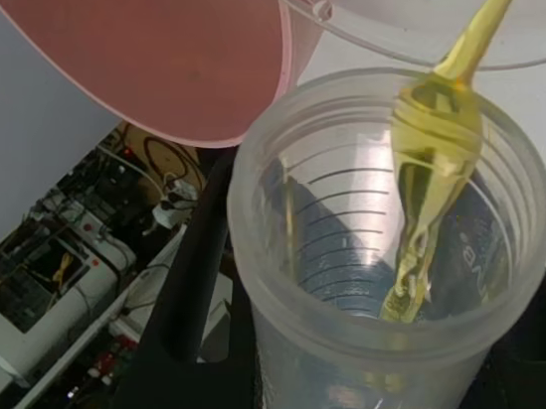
(1) Find the depth of pixel 34,333.
a: 1.6 meters
b: 4.2 meters
c: 0.9 meters
d: 2.6 meters
Solution: d: 2.6 meters
(2) What is the distance between the camera and pixel 174,121? No need to be exact.
Solution: 0.2 meters
(3) Pixel 80,235 to pixel 174,121, how far?
a: 4.5 meters
b: 2.6 meters
c: 1.5 meters
d: 0.8 meters
Solution: b: 2.6 meters
(4) How far from the camera would you say pixel 234,84 is?
a: 0.5 meters
b: 0.2 meters
Solution: b: 0.2 meters
